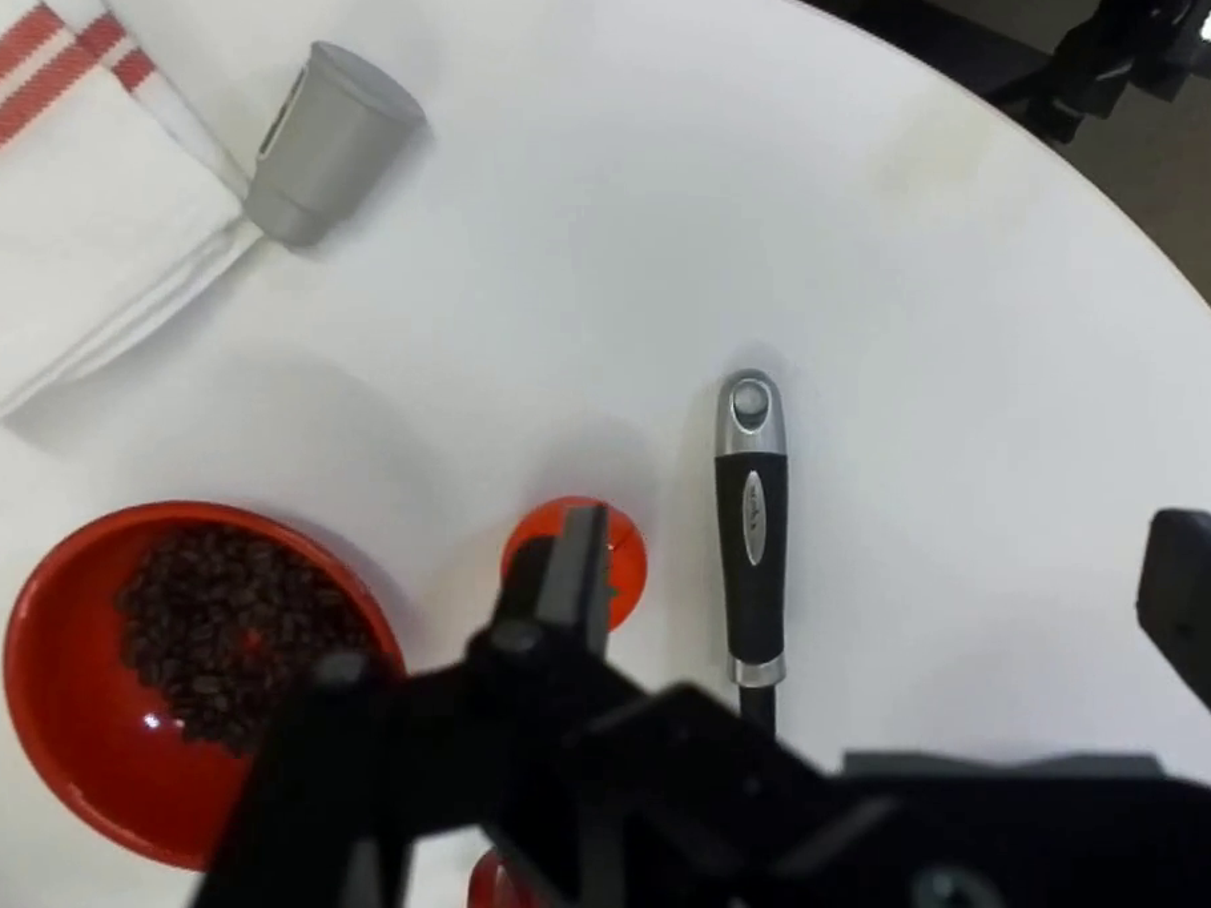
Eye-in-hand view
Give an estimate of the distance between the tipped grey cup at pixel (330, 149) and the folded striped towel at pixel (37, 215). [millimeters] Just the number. 110
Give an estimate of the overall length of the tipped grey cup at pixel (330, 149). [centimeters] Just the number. 7.8
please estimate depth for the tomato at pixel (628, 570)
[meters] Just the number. 0.386
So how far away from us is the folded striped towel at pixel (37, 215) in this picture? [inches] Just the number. 14.4
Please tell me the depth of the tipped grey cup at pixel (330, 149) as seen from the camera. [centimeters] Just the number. 37.3
